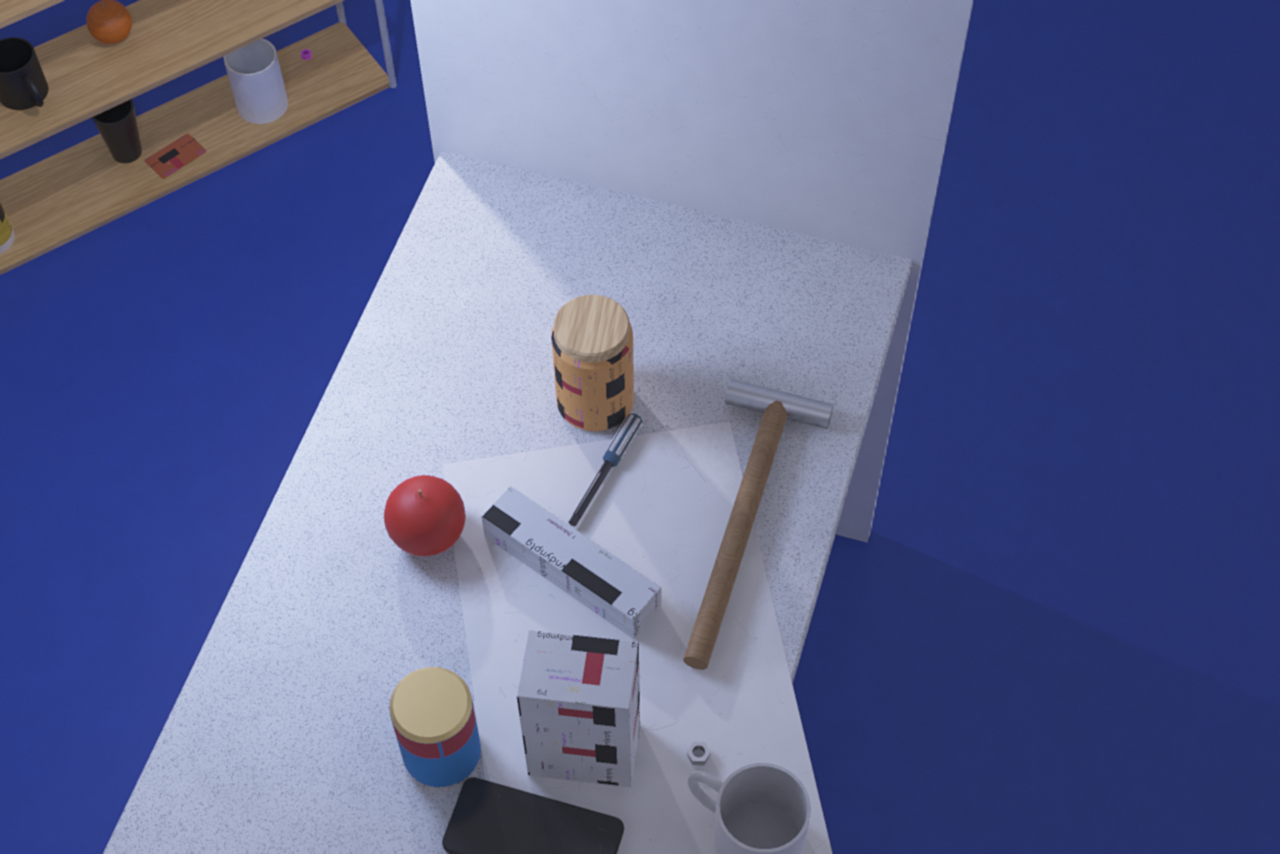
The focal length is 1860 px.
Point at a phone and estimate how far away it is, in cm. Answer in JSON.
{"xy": [525, 824], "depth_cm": 170.1}
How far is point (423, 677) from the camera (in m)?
1.671
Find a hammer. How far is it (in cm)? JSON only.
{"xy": [747, 502], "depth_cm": 186.7}
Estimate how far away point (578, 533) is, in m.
1.830
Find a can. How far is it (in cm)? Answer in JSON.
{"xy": [435, 726], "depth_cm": 164.5}
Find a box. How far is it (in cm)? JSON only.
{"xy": [572, 561], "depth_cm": 181.3}
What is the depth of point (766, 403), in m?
1.935
